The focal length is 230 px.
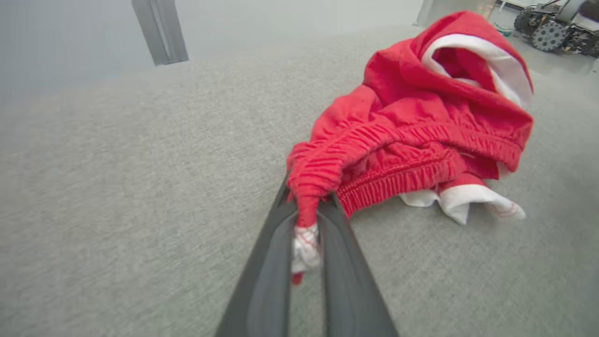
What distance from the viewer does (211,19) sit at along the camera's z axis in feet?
1.71

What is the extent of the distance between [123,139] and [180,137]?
0.138ft

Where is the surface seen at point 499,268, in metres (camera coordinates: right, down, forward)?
(0.119, 0.065, 0.133)

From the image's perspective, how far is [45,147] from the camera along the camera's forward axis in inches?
6.31

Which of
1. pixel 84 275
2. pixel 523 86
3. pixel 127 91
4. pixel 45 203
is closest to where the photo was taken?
pixel 84 275

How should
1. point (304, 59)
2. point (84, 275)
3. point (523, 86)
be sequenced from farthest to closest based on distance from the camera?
point (304, 59) > point (523, 86) > point (84, 275)

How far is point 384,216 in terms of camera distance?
14.6 cm

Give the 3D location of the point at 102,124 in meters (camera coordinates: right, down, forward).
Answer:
(-0.162, -0.029, 0.182)

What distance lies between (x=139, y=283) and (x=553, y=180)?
1.020 ft

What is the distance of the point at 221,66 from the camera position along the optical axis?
27.5 cm

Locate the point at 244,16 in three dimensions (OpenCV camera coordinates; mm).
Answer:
(-137, -354, 556)

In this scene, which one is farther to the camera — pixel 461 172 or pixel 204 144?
pixel 204 144

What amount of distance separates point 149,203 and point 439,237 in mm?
179

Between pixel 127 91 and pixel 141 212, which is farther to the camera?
pixel 127 91

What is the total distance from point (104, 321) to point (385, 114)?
183mm

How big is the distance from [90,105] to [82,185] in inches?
4.13

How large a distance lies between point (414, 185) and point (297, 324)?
3.63 inches

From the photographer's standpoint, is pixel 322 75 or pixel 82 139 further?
pixel 322 75

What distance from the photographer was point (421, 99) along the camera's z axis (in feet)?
0.53

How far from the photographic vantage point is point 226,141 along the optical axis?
0.577 feet

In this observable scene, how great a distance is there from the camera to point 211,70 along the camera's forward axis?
10.38 inches

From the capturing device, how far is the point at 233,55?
0.30m

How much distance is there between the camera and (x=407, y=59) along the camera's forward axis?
16.3cm
